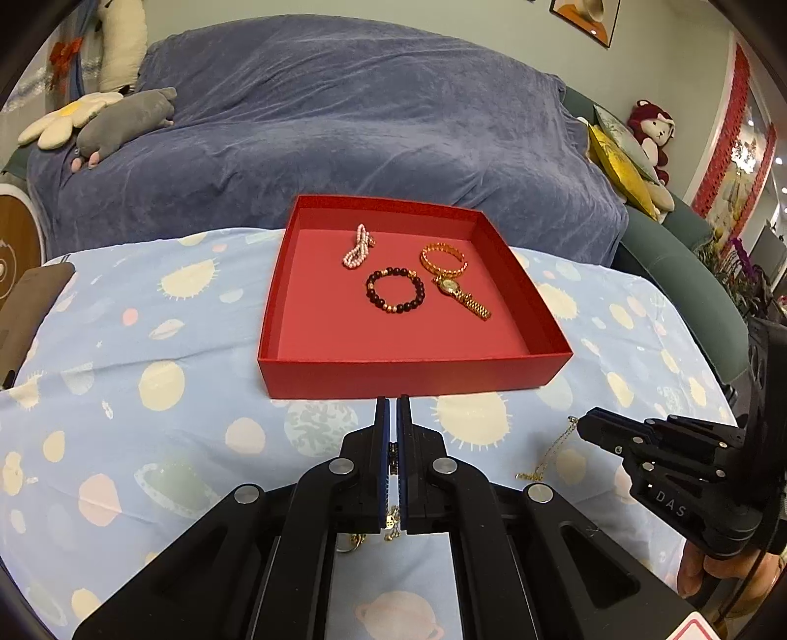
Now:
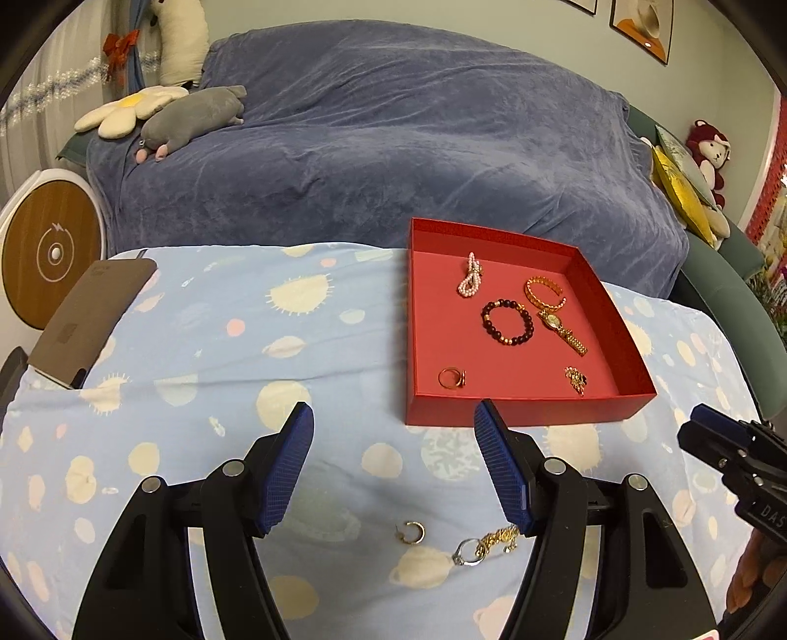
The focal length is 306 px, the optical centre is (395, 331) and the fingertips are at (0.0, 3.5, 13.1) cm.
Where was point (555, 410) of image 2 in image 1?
[444, 377]
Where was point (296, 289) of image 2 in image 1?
[185, 275]
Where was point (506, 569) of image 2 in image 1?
[388, 560]
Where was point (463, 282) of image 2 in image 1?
[349, 254]
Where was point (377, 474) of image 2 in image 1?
[239, 450]
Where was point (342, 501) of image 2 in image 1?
[205, 478]
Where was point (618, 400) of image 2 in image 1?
[524, 362]
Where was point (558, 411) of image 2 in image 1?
[448, 377]
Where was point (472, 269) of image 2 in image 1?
[360, 240]
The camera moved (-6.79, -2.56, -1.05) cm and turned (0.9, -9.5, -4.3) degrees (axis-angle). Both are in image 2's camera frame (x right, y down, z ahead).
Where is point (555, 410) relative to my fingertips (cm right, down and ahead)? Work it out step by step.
Match in image 1: (444, 377)
Lens distortion: too large to triangulate
Depth by eye ~ 21.2 cm
Right of the camera ~ 12.6 cm
Down from the camera ~ 6.3 cm
Offset = (right, down, depth) - fingertips = (12.6, 6.3, 21.2) - (0.0, 3.5, 13.1) = (12.6, 2.8, 8.1) cm
Between the fingers? no
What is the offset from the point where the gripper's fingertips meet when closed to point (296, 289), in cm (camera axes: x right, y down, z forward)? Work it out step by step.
Match in image 1: (185, 275)
Lens distortion: too large to triangulate
Depth by eye ~ 31.1 cm
Right of the camera ~ -10.5 cm
Down from the camera ~ -4.5 cm
Offset = (right, down, depth) - fingertips = (-10.5, -4.5, 31.1) - (0.0, 3.5, 13.1) = (-10.5, -8.0, 18.0) cm
Between the fingers? no
